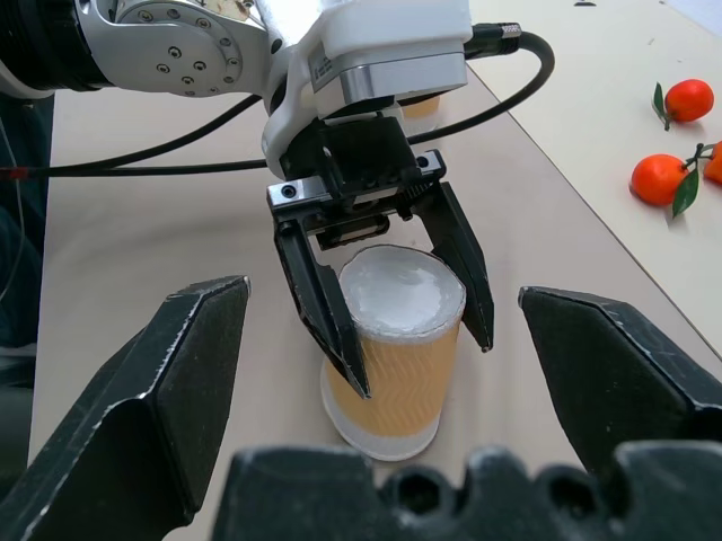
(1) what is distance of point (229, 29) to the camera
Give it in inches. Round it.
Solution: 9 in.
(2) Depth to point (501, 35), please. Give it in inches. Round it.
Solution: 7 in.
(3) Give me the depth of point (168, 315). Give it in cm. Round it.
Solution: 7 cm.
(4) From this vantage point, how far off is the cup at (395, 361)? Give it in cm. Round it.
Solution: 17 cm.
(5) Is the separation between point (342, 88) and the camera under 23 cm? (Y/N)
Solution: Y.
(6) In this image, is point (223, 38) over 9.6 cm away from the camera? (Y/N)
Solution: Y.
